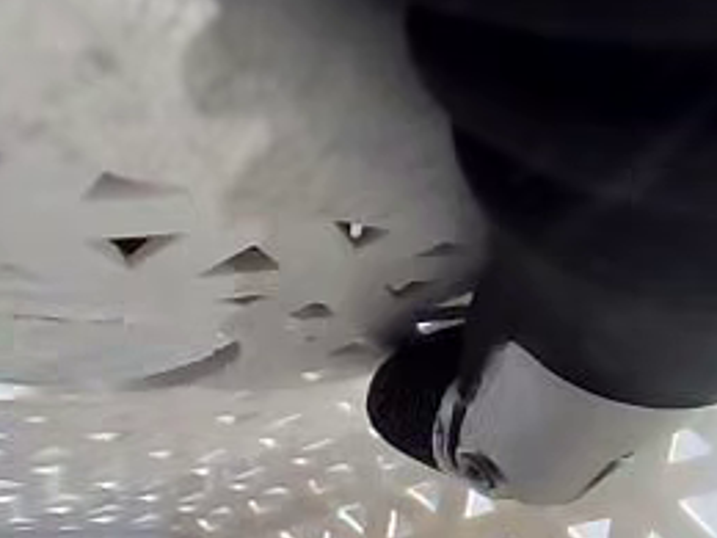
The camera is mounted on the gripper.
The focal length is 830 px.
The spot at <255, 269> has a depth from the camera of three inches.
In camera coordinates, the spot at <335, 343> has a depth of four inches.
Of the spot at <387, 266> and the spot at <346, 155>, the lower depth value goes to the spot at <346, 155>.
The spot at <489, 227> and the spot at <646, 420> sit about one inch from each other.
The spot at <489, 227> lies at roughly three inches from the camera.
